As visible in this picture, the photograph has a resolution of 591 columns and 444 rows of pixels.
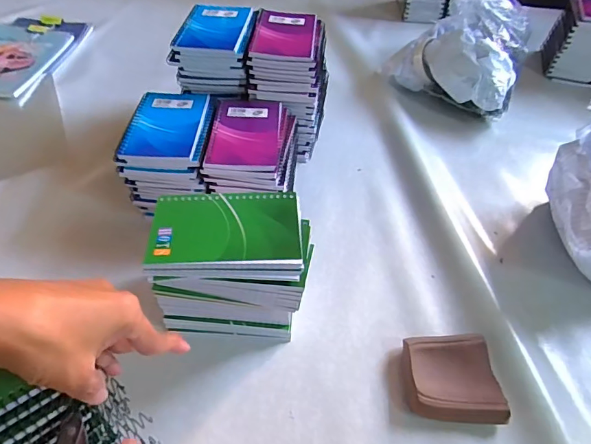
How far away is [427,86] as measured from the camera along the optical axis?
77.0cm

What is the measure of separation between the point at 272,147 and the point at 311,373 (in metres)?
0.253

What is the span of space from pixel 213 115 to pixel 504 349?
431 mm

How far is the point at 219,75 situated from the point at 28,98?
38.5cm

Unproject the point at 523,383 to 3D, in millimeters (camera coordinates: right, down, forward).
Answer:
(230, 162, 433)

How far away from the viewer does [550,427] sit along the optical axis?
407 millimetres

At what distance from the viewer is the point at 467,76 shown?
2.337 feet

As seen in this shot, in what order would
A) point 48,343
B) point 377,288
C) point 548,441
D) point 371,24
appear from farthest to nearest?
point 371,24 → point 377,288 → point 548,441 → point 48,343

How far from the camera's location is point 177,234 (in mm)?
378

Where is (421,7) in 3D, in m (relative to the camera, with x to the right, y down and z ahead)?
(0.305, -0.518, 1.014)

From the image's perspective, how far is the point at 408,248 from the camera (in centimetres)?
55.7

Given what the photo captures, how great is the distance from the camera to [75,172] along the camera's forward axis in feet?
2.056

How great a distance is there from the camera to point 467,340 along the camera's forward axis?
1.492 ft

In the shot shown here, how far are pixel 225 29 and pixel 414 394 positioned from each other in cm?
50.6

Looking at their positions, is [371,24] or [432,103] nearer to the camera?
[432,103]

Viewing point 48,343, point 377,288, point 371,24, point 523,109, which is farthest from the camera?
point 371,24

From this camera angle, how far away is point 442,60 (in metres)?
0.725

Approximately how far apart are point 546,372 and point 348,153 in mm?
401

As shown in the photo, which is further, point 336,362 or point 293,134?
point 293,134

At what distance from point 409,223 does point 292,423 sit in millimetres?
301

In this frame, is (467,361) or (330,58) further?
(330,58)

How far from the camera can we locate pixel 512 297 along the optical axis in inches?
20.55

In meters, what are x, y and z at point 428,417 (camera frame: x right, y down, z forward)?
(0.124, 0.181, 0.403)
